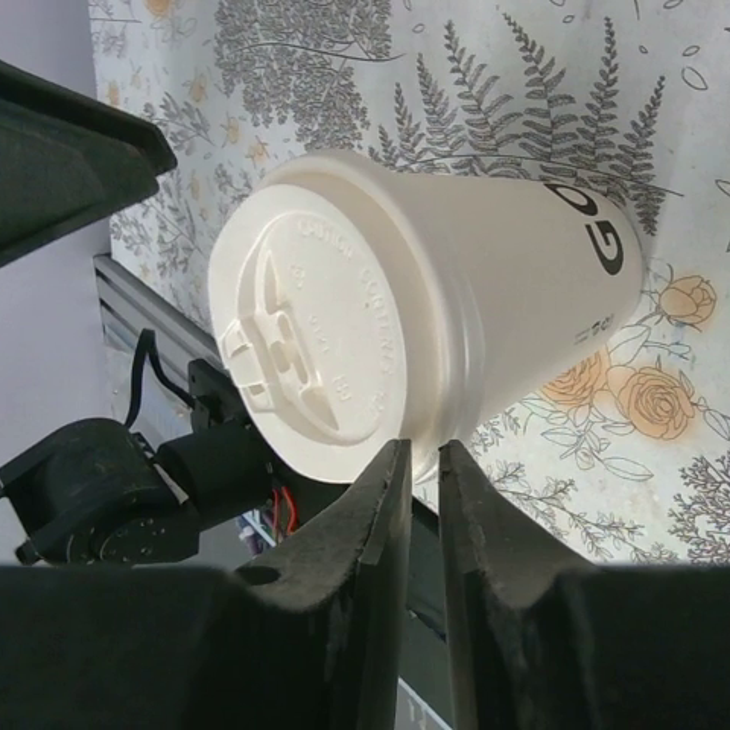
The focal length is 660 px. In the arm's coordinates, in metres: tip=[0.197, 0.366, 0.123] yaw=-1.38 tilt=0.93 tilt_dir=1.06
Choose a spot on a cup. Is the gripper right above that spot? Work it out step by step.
Cup: pixel (414, 292)
Where the gripper would land: (432, 449)
Error right in the picture ≈ -0.003 m
Error up in the picture ≈ 0.036 m
Picture right, in the arm's axes = (cos(yaw), sin(yaw)) = (cos(-1.38), sin(-1.38)) = (0.190, -0.982)
Picture up, in the arm's axes = (-sin(yaw), cos(yaw)) = (0.982, 0.190)
Move = error right × picture right + error up × picture up = -0.003 × (0.190, -0.982) + 0.036 × (0.982, 0.190) = (0.035, 0.010) m
New position = tip + move = (0.197, 0.366) + (0.035, 0.010) = (0.232, 0.376) m
Length of the move = √(0.035² + 0.010²) = 0.036 m
Lined up (within 0.02 m)? 0.036 ≥ 0.02, so no
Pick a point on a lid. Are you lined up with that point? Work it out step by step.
Lid: pixel (306, 327)
Where the gripper would land: (432, 449)
Error right in the picture ≈ -0.040 m
Error up in the picture ≈ 0.023 m
Picture right, in the arm's axes = (cos(yaw), sin(yaw)) = (cos(-1.38), sin(-1.38)) = (0.190, -0.982)
Picture up, in the arm's axes = (-sin(yaw), cos(yaw)) = (0.982, 0.190)
Move = error right × picture right + error up × picture up = -0.040 × (0.190, -0.982) + 0.023 × (0.982, 0.190) = (0.015, 0.044) m
New position = tip + move = (0.197, 0.366) + (0.015, 0.044) = (0.212, 0.410) m
Length of the move = √(0.015² + 0.044²) = 0.046 m
Lined up (within 0.02 m)? 0.046 ≥ 0.02, so no
